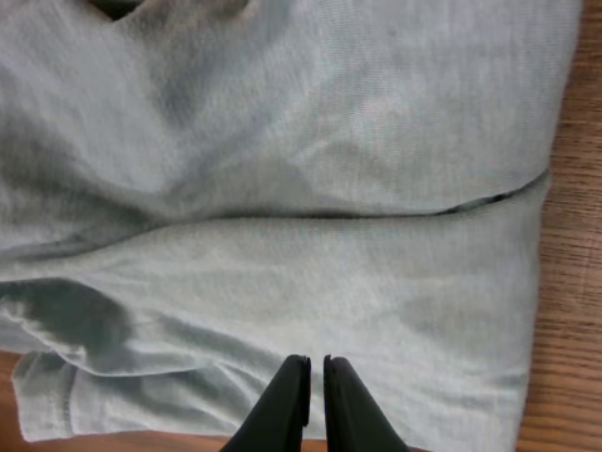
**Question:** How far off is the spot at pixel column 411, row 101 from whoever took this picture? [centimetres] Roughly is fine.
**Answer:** around 11 cm

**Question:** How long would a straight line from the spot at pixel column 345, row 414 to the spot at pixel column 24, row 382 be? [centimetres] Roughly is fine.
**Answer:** around 22 cm

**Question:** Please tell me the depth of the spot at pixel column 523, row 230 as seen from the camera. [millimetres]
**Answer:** around 116 mm

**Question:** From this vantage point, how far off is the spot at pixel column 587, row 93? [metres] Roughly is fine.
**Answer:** around 0.10 m

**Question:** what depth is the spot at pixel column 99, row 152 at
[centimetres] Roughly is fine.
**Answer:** around 15 cm

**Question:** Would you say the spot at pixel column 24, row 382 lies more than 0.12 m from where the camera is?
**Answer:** yep

